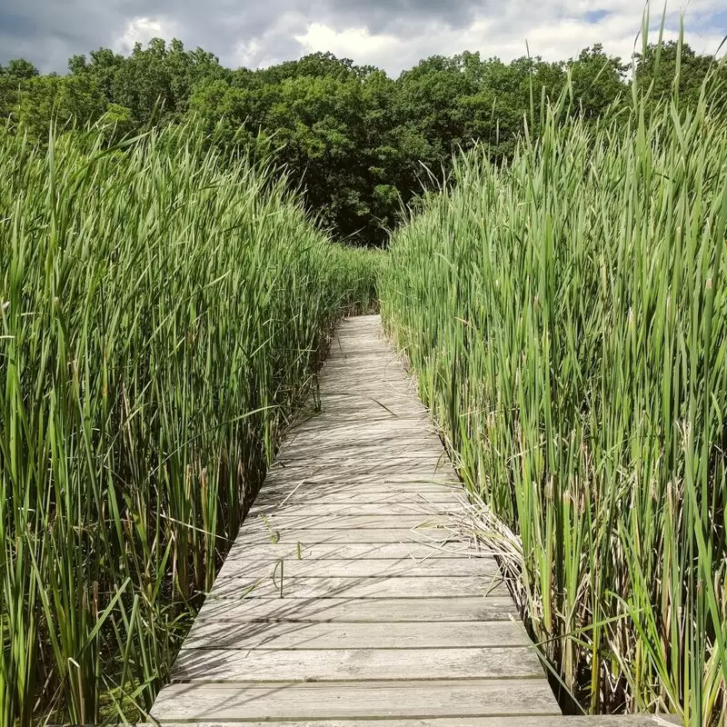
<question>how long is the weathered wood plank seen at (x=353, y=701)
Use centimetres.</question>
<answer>119.0 centimetres</answer>
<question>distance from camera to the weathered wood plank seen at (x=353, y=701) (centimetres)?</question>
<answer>291.6 centimetres</answer>
